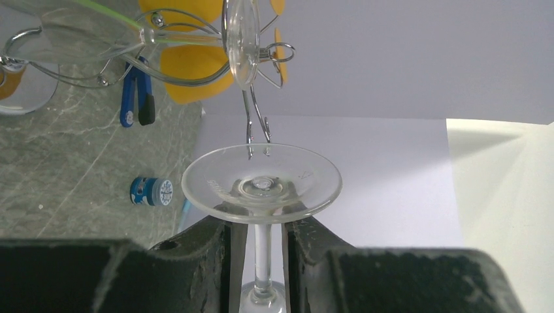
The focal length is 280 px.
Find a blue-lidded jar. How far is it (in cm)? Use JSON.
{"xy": [151, 189], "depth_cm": 61.4}
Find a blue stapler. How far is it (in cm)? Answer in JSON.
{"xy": [137, 81], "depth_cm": 58.4}
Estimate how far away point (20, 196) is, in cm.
37.8
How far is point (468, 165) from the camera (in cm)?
97.2
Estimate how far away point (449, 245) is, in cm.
83.9
